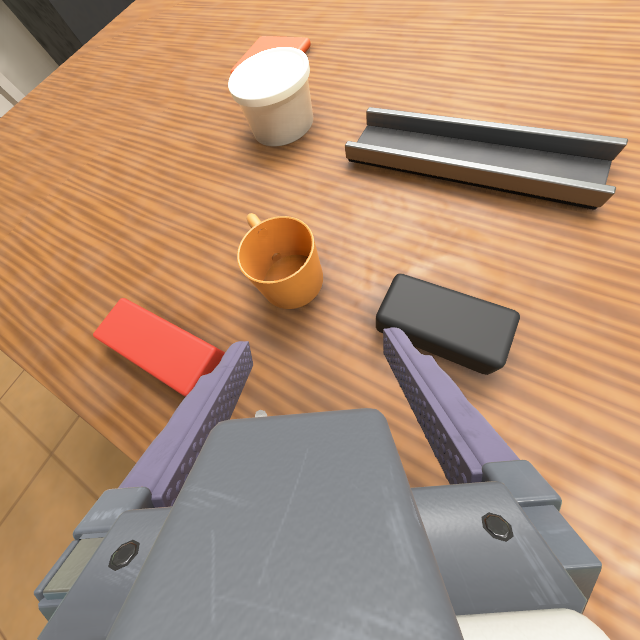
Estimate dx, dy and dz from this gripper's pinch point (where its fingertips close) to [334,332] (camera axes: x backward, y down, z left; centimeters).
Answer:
(-9.4, -0.5, -1.6)

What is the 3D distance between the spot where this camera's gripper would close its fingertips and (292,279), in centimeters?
8.0

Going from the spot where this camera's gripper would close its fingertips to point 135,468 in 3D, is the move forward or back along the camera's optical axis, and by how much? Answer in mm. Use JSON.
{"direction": "back", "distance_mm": 87}

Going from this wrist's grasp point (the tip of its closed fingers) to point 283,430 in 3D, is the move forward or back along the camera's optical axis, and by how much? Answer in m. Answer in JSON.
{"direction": "back", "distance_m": 0.123}

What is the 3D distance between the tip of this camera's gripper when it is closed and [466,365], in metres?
0.13

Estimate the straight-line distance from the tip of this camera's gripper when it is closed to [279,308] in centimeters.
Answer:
12.5

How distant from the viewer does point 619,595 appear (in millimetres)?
165

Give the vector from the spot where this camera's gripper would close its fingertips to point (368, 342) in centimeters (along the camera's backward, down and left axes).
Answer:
(-8.4, 0.4, -4.7)

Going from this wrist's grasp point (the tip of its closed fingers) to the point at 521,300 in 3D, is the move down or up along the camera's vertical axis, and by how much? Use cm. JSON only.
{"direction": "up", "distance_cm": 3.4}

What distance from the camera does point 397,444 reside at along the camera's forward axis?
8.52 inches

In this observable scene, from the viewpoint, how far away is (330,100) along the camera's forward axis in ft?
1.30

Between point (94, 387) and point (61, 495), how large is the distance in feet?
3.95

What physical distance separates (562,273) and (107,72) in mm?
883

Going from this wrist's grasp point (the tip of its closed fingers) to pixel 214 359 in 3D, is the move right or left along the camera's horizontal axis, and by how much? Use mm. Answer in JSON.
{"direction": "left", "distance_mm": 97}

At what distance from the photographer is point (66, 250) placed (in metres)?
0.38

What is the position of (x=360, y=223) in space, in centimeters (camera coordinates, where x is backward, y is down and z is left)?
(-30.5, -10.8, -4.5)

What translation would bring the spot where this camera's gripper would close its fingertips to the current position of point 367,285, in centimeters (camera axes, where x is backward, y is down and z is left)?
(-10.6, -5.1, -5.0)

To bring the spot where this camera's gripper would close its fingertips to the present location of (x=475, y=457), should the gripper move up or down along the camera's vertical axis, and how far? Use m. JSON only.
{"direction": "down", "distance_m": 0.021}

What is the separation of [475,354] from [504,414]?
0.06 meters

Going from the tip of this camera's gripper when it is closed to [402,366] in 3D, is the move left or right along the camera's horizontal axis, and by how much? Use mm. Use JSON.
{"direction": "right", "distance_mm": 41}
